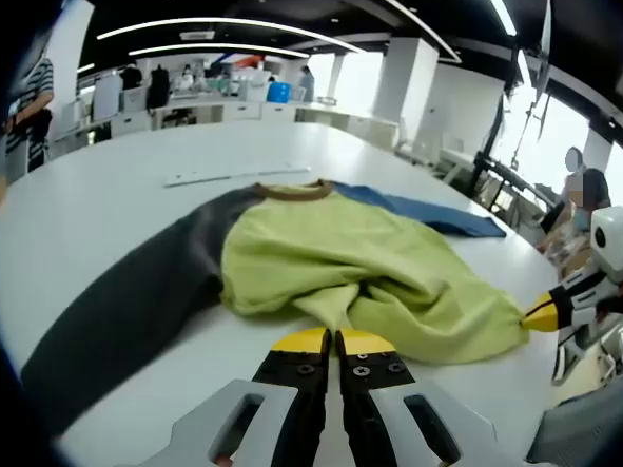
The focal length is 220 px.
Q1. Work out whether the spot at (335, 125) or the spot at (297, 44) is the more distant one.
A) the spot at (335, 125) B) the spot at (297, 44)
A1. B

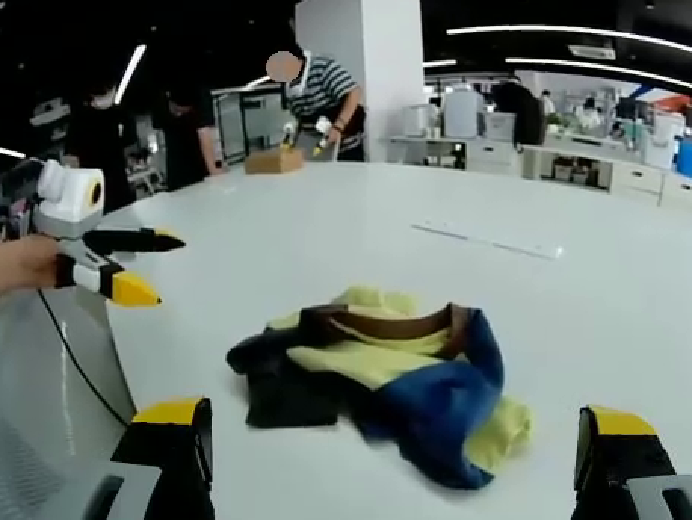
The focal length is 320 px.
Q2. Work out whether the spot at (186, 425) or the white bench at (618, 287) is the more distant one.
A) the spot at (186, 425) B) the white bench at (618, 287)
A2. B

